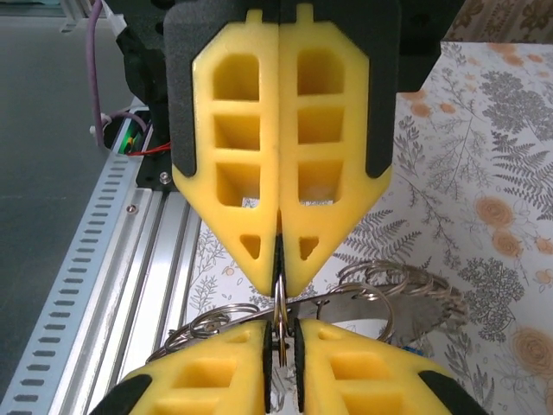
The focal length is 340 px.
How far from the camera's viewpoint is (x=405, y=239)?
0.350 m

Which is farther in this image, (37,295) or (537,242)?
(537,242)

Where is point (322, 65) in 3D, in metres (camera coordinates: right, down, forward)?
(0.010, -0.032, 0.077)

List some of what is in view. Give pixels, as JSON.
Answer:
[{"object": "thin metal keyring", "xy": [281, 308]}]

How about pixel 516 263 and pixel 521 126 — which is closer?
pixel 516 263

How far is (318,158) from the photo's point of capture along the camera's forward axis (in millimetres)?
77

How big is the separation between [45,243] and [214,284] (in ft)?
0.610

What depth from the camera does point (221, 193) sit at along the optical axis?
0.082 metres

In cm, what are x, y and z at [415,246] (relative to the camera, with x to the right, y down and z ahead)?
(14.0, 4.1, 34.5)

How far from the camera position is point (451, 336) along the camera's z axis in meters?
0.294

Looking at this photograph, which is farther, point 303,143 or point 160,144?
point 160,144

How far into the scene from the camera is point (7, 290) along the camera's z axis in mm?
317

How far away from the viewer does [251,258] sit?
3.18 inches

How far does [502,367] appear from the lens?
0.279 m

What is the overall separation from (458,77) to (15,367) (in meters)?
0.644

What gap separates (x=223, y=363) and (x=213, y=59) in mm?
66

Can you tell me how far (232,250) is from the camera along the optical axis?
0.081 meters
